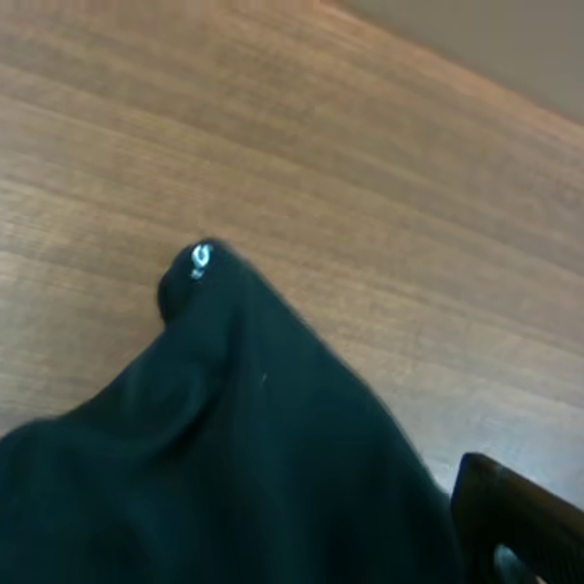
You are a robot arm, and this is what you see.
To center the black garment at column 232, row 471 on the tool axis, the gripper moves 0.6 centimetres right and 6.5 centimetres down.
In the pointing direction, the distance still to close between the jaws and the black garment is 6.7 centimetres.
